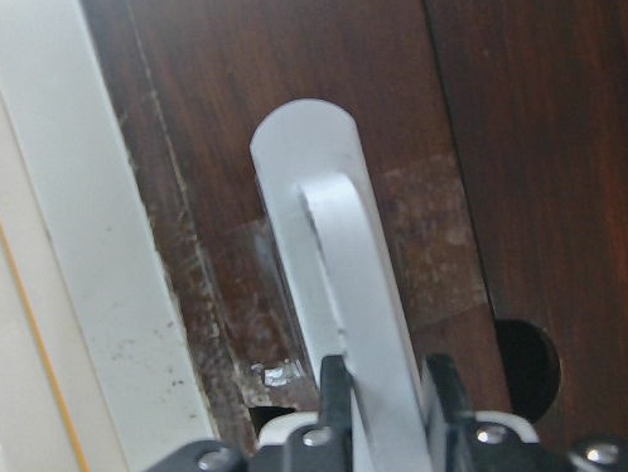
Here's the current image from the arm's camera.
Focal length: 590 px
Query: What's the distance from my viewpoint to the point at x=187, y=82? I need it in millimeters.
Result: 163
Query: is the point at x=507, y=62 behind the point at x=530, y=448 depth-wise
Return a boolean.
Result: True
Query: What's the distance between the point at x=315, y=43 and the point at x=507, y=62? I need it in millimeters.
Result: 59
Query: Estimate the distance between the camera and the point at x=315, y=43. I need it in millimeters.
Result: 166
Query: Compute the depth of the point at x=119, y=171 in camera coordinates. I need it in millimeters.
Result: 170
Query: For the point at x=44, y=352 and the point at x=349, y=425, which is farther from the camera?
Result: point at x=44, y=352
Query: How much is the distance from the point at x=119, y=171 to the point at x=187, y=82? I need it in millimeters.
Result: 32
